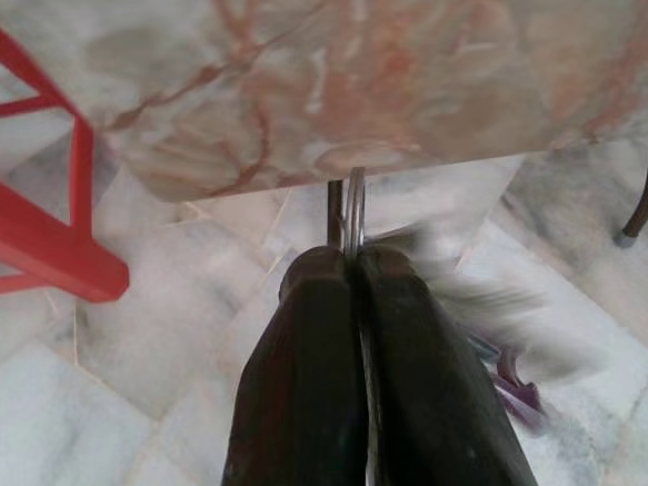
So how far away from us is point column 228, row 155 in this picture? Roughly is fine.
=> around 447mm
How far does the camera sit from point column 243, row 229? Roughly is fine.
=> around 776mm
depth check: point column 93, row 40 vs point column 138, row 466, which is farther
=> point column 138, row 466
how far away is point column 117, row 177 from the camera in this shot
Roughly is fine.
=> around 839mm
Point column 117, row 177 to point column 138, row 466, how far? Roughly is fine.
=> around 495mm
